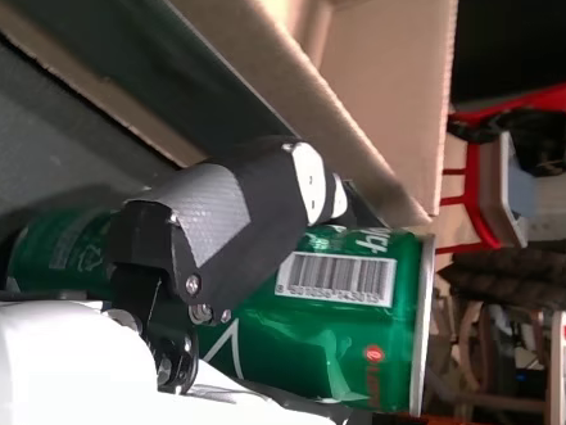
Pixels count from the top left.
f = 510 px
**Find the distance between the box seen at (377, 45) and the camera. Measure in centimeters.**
Approximately 33.4 cm.

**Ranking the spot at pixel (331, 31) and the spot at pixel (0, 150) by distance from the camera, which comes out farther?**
The spot at pixel (331, 31).

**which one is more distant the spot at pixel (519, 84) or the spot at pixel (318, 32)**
The spot at pixel (519, 84).

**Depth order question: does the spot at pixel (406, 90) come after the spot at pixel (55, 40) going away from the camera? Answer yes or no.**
Yes.

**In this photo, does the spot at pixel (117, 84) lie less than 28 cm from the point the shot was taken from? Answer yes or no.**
Yes.

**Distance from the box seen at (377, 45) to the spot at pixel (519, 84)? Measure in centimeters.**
Approximately 312.4 cm.

